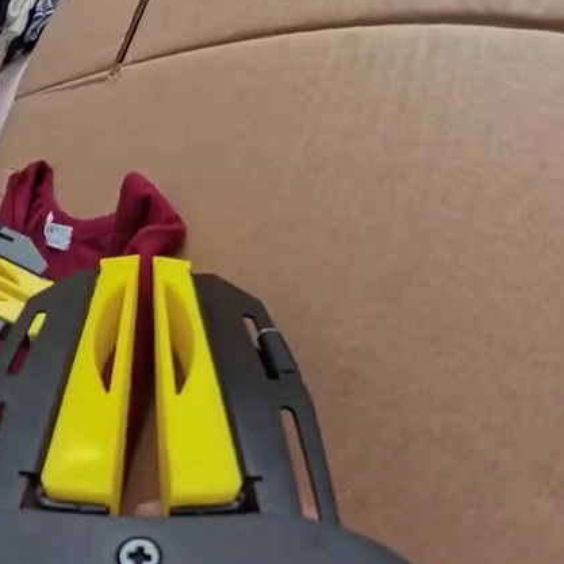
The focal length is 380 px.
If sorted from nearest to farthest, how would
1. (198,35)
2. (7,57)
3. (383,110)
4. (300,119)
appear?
(383,110) → (300,119) → (198,35) → (7,57)

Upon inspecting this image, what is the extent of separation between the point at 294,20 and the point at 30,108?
67.6 centimetres

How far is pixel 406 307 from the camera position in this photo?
179mm

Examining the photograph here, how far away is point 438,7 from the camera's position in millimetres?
191

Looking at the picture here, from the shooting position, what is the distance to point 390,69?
204 mm

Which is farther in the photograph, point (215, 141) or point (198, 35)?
point (198, 35)

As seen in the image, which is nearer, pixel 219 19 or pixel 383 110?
pixel 383 110

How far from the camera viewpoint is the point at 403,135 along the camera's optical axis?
0.20 meters

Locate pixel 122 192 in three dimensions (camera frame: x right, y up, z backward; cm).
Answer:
(-12.2, 7.1, -27.1)

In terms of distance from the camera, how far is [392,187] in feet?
0.64

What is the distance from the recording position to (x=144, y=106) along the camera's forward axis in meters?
0.34

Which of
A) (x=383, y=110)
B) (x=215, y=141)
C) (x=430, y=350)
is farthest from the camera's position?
(x=215, y=141)

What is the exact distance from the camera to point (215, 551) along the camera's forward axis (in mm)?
48

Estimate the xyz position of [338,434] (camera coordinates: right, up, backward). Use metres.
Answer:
(0.031, -0.072, -0.180)

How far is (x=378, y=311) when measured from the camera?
0.19 metres

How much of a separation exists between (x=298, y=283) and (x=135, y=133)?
24.7cm

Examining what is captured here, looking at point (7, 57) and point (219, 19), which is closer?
point (219, 19)

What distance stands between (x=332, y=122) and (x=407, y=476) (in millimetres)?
189

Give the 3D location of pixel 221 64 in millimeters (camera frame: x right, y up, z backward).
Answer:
(-40, 182, -286)

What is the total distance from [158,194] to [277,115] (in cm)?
10.4

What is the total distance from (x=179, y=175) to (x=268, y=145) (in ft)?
0.28

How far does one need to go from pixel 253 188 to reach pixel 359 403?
14.4 centimetres

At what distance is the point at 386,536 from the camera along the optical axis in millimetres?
154
